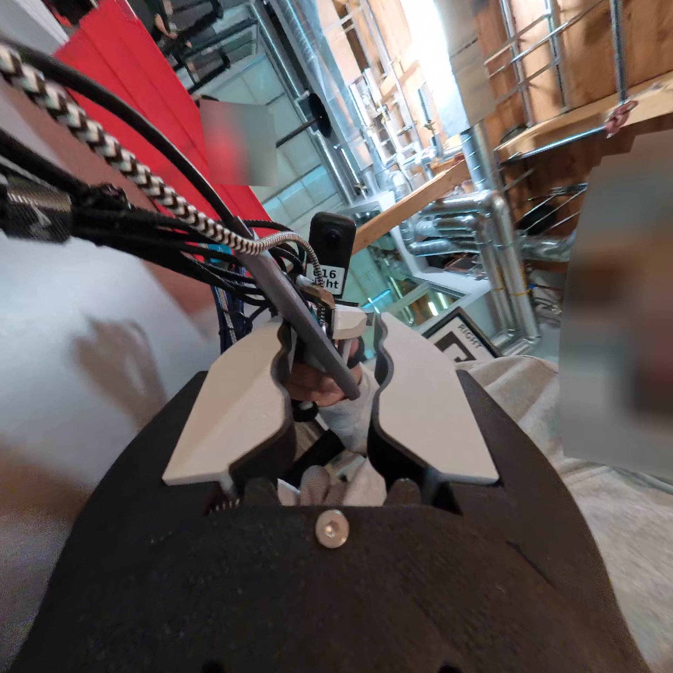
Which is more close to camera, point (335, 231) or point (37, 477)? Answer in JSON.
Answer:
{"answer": "point (37, 477)"}
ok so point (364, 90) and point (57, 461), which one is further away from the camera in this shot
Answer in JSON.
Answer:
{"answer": "point (364, 90)"}
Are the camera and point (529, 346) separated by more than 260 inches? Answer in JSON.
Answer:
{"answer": false}
